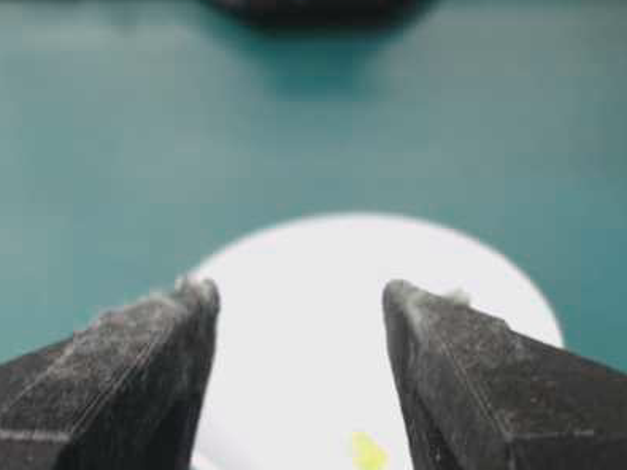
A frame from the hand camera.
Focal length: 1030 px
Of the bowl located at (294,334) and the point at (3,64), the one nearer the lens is the bowl located at (294,334).
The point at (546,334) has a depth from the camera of 396 mm.
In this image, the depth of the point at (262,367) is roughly 428 mm.
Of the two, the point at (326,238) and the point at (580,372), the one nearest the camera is the point at (580,372).
